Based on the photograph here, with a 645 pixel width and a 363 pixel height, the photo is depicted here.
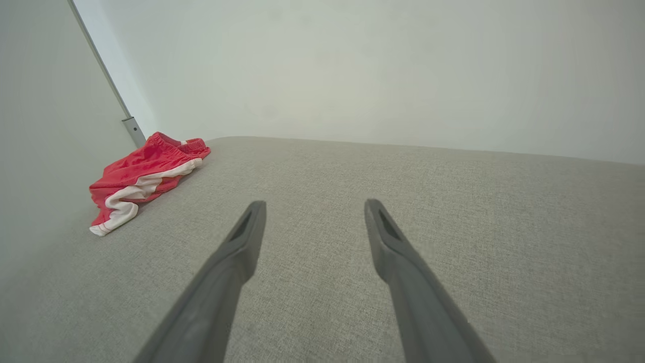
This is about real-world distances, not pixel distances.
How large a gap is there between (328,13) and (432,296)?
590mm

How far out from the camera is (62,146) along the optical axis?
78.2cm

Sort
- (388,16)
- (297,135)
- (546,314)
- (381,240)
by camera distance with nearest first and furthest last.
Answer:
(381,240) → (546,314) → (388,16) → (297,135)

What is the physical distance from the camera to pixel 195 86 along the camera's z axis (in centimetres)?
78.5

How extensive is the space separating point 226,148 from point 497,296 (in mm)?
500

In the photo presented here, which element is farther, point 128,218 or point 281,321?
point 128,218

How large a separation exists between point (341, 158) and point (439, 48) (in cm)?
28.3

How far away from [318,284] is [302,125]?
546 mm

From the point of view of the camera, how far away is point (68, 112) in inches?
30.95

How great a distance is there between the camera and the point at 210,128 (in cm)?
85.5

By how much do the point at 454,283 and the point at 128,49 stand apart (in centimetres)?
120.5

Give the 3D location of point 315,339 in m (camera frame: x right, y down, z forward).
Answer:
(-0.006, 0.094, 0.163)

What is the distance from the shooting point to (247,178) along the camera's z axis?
14.15 inches

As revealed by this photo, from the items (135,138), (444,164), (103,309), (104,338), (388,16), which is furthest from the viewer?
(135,138)

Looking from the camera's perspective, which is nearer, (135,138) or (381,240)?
(381,240)

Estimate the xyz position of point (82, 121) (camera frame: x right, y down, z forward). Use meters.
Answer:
(-0.844, -0.273, 0.823)

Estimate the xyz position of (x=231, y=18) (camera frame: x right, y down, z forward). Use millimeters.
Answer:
(-231, -450, 601)

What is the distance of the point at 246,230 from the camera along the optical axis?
0.091 m

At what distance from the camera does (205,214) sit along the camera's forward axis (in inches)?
11.84

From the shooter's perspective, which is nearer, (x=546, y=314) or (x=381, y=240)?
(x=381, y=240)

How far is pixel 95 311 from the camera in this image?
0.224 meters

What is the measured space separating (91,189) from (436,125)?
59.3 cm

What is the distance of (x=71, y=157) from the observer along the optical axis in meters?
0.806
